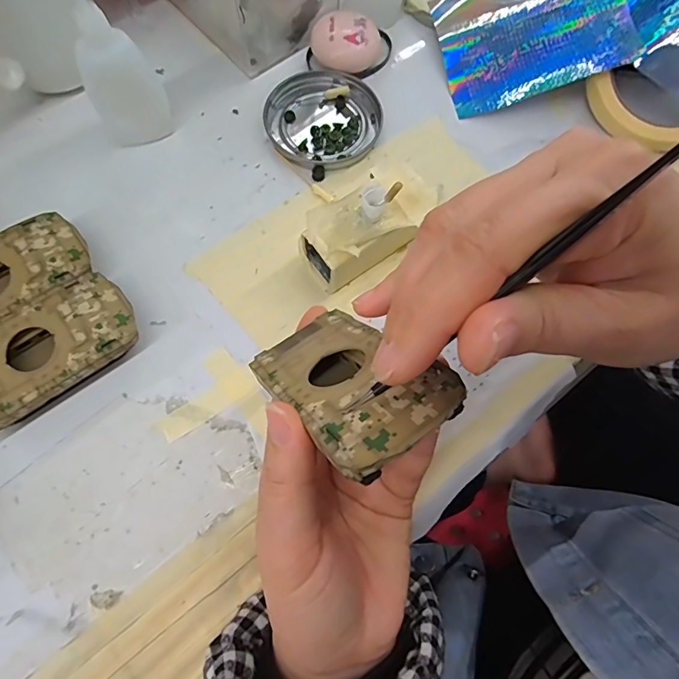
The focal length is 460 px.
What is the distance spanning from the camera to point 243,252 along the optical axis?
289mm

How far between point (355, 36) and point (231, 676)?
0.373 m

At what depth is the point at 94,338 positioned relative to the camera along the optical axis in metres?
0.244

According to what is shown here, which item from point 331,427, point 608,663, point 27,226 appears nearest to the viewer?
point 331,427

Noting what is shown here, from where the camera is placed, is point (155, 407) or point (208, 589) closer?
point (208, 589)

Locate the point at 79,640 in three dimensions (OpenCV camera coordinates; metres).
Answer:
(-0.124, 0.144, 0.220)

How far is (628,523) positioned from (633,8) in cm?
34.4

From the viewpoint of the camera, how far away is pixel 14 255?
0.845ft

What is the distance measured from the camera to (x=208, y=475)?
9.64 inches

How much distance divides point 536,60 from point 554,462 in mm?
371

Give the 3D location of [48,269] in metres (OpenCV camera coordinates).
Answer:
(-0.162, -0.039, 0.256)

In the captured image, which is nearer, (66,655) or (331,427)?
(331,427)

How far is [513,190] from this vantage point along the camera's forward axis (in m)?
0.123

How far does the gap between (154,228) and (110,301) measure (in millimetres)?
63

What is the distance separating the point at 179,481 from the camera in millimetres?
244

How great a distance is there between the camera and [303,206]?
29.9 cm

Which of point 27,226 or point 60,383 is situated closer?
point 60,383

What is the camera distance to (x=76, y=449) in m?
0.248

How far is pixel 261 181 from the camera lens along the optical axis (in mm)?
306

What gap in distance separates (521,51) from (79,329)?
346 millimetres

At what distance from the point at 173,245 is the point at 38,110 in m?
0.150

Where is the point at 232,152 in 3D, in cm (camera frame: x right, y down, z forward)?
(-7.3, -12.8, 31.3)

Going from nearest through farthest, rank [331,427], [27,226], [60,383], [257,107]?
[331,427] < [60,383] < [27,226] < [257,107]
